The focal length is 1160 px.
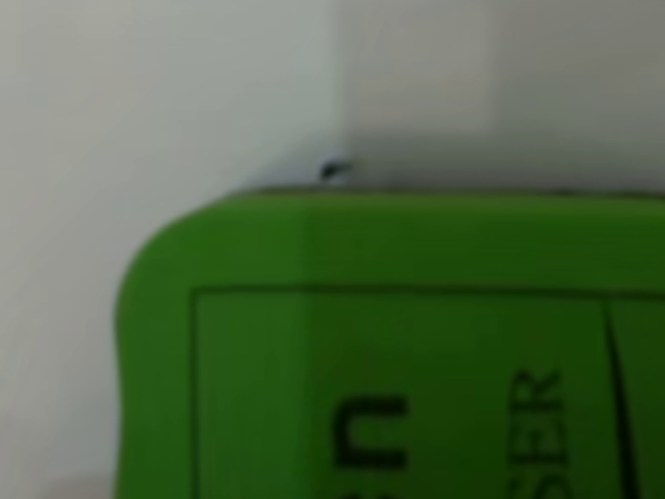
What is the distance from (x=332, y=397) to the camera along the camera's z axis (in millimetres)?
95

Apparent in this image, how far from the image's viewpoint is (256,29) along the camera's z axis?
0.372 ft

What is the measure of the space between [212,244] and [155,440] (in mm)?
17

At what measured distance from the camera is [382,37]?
11.2 cm

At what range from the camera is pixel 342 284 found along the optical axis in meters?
0.094

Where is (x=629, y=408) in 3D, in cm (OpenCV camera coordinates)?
(2.4, 1.3, 9.3)

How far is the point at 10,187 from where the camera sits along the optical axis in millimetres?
123

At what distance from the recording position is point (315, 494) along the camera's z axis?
3.77 inches

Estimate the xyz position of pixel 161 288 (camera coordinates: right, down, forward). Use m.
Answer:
(-0.014, 0.003, 0.096)

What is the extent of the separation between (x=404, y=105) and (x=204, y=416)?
3.7 centimetres

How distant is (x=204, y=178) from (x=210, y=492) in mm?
36

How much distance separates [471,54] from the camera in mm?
111

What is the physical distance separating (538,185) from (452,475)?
33mm

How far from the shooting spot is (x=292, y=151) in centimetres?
11.7

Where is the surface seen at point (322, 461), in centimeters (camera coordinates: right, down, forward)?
(-0.1, 1.8, 9.6)

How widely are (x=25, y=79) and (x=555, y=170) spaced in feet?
0.175

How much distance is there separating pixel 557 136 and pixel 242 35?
0.032m

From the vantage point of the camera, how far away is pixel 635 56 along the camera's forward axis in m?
0.108
